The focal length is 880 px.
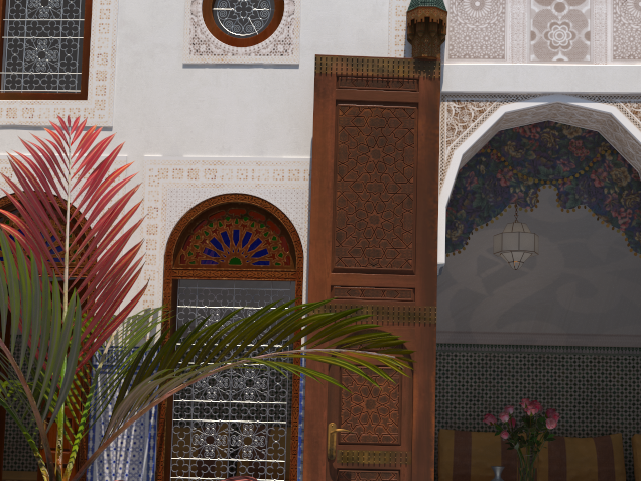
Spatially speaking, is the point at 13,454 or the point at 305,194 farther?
the point at 13,454

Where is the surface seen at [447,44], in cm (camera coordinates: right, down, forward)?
(59, -90, 419)

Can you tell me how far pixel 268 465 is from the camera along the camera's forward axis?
19.3ft

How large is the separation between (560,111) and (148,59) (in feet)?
6.42

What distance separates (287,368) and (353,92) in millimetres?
1615

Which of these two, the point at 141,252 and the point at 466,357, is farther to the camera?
the point at 466,357

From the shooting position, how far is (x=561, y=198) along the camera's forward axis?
169 inches

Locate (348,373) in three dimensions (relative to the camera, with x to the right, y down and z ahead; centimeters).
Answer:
(12, 59, 386)

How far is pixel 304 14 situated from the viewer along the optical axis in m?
4.28

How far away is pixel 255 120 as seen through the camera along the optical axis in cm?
421

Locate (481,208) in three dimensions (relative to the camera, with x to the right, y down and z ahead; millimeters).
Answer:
(785, -154, 4313)

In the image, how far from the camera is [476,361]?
6.16 metres

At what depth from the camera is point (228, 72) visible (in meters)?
4.26

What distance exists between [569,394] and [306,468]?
292 centimetres

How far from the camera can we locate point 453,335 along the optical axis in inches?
245

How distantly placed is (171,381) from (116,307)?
39 centimetres

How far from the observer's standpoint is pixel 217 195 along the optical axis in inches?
163

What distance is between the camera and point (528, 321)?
20.3ft

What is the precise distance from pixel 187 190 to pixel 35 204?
0.97 m

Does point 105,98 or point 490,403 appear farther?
point 490,403

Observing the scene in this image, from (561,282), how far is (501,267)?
440 millimetres

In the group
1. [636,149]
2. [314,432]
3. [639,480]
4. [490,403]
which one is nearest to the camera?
[314,432]

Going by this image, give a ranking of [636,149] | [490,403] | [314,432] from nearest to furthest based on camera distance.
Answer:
[314,432]
[636,149]
[490,403]
